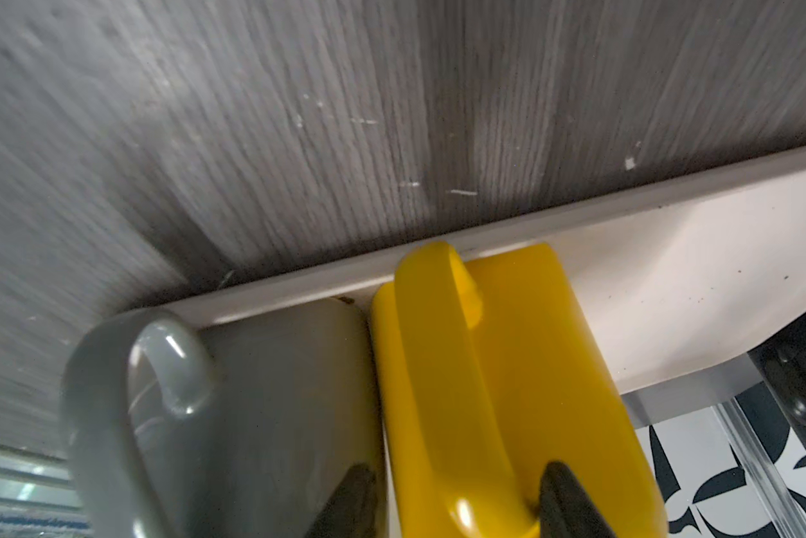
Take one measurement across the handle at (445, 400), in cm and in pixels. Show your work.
True span ≈ 1.5 cm
Opposite edges: (417, 408), (488, 390)
Span in pixels = sqrt((488 - 417)^2 + (408 - 390)^2) = 73 px
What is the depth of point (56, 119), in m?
0.084
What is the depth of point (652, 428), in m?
0.824
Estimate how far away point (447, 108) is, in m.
0.106
